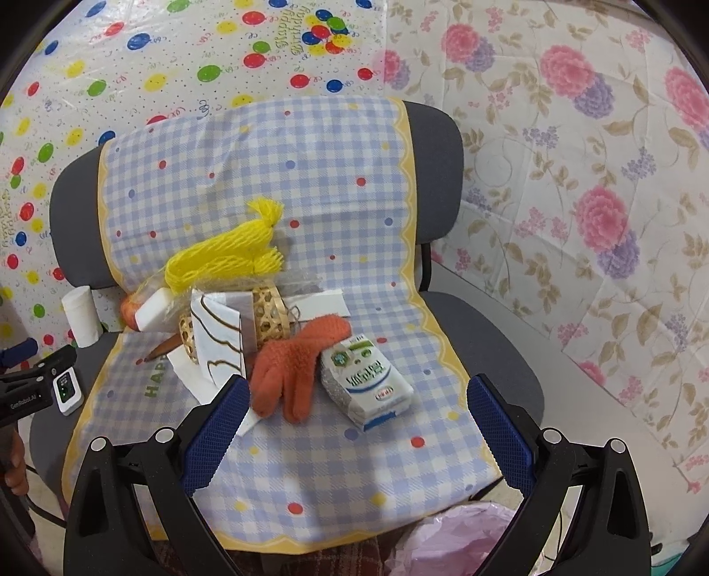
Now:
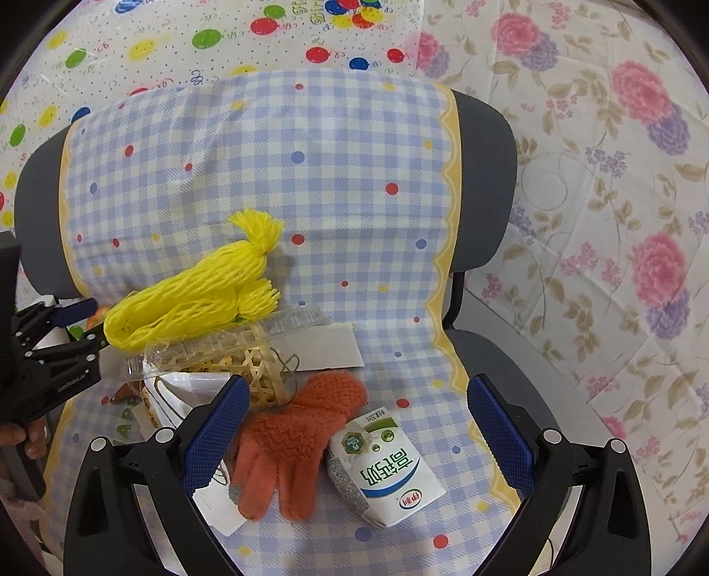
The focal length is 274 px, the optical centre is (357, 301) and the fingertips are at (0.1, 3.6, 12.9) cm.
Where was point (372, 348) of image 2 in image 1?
[357, 305]
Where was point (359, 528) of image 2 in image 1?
[348, 429]
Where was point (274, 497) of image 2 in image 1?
[279, 402]
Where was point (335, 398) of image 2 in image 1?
[326, 330]
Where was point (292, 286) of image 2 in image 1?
[292, 261]
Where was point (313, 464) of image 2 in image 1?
[309, 374]
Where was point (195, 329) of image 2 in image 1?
[225, 275]
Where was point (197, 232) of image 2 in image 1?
[219, 223]
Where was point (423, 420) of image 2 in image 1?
[399, 351]
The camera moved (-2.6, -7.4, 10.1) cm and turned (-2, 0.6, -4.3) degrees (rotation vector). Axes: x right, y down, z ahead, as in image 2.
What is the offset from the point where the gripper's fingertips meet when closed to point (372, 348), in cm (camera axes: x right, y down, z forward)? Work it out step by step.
Match in image 1: (357, 305)
Lens distortion: small
Without the rotation = (357, 305) rotated by (2, -0.6, 4.3) degrees = (354, 295)
Parallax in y = 295 - 348 = -53 px
Pixels from centre = 295 - 301 = -6 px
Depth = (focal length * move down - pixels from centre * move ahead) / parallax = (274 * (-7.4) - (-6) * 10.1) / (-53) = (-2027.6 - (-60.6)) / (-53) = -1967 / (-53) = 37.1 cm
Right of the camera = (x - centre x) * depth / focal length = (372 - 357) * 37.1 / 274 = 2.0 cm
Down from the camera = (y - centre y) * depth / focal length = (348 - 301) * 37.1 / 274 = 6.4 cm
Offset = (right, down, depth) - fingertips = (2.0, 6.4, 37.1) - (0.1, 3.6, 12.9) = (1.9, 2.8, 24.2) cm
Between the fingers? no
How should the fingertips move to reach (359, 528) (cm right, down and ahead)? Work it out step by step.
Match in image 1: (348, 429)
Lens distortion: too large to triangulate
Depth: about 18.2 cm
Right of the camera: about 0.2 cm
Down from the camera: about 20.3 cm
Offset = (right, down, depth) - fingertips = (0.2, 20.3, 18.2) - (0.1, 3.6, 12.9) = (0.1, 16.7, 5.3) cm
Between the fingers? no
